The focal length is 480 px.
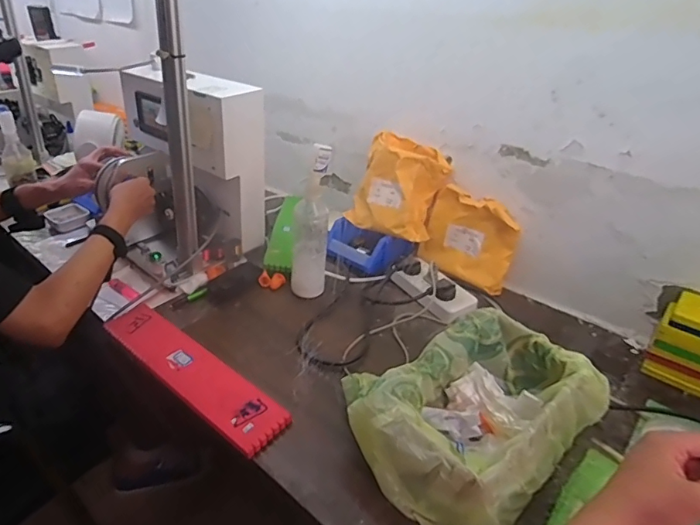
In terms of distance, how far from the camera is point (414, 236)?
0.939 meters

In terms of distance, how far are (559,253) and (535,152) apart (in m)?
0.182

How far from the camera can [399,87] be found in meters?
0.942

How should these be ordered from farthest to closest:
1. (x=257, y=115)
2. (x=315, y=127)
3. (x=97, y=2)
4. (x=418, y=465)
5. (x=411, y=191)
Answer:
(x=97, y=2)
(x=315, y=127)
(x=411, y=191)
(x=257, y=115)
(x=418, y=465)

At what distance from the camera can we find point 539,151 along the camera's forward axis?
0.842 m

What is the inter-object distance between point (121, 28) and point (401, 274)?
1.249 m

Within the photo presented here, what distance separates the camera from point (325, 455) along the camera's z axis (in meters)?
0.620

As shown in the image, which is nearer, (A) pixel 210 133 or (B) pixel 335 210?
(A) pixel 210 133

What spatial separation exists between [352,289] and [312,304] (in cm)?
8.6

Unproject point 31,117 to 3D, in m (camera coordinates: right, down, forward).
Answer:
(-0.944, -0.429, 1.270)

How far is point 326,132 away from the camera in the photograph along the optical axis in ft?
3.621

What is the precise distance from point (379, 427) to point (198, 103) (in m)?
0.596

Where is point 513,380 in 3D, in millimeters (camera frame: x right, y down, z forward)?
(217, 157, 708)

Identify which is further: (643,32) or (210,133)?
(210,133)

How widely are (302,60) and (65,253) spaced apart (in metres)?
0.682

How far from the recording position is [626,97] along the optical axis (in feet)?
2.430

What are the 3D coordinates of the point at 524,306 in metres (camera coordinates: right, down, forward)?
(0.309, 0.075, 0.935)

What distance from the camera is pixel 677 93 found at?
0.706 meters

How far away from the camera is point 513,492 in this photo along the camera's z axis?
1.802 feet

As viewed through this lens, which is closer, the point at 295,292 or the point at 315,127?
the point at 295,292

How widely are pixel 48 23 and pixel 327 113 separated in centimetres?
91.2

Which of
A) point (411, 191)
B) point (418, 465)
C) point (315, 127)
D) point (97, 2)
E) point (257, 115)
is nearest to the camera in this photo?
point (418, 465)

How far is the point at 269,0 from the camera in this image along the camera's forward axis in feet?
3.554
